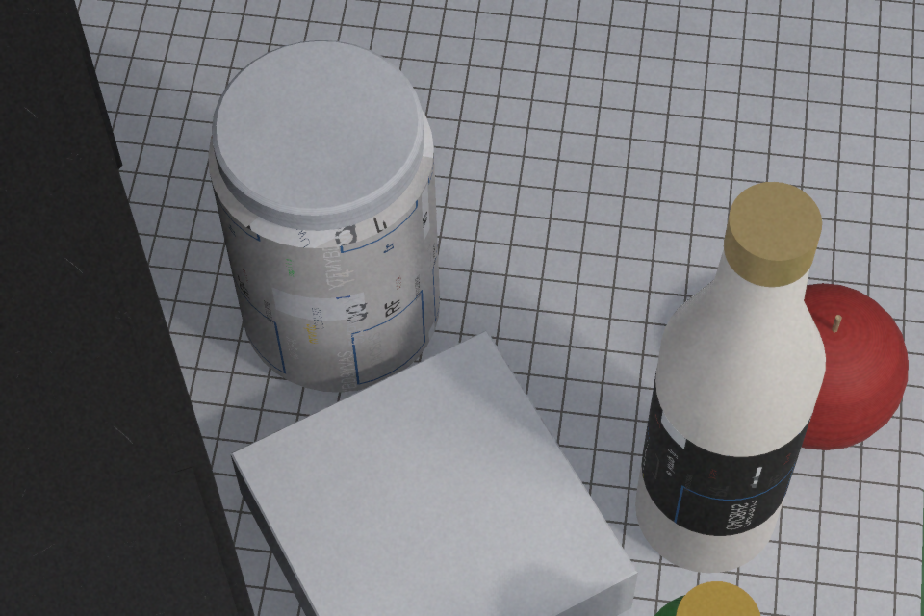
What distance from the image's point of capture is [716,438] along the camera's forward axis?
0.714 meters

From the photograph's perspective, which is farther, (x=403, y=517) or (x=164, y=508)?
(x=403, y=517)

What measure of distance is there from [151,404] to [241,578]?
9.0 cm

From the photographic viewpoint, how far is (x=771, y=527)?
81.2 cm

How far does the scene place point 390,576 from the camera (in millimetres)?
780

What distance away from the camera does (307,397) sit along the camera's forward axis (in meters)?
0.866

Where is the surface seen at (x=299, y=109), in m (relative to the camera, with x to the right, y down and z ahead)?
(-0.063, -0.077, 0.760)

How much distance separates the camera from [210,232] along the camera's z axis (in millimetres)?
907

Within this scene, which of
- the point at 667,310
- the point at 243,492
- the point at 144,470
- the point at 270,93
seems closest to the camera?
the point at 144,470

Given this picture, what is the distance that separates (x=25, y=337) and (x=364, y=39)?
0.432 m

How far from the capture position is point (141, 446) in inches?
21.30

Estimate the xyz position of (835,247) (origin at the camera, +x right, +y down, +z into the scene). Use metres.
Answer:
(0.171, -0.027, 0.900)

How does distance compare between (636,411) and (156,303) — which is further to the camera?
(636,411)

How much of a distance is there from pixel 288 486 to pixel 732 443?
191mm

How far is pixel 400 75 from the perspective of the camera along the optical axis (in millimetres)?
768

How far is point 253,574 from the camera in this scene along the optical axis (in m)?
0.825

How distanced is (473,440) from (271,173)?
0.473ft
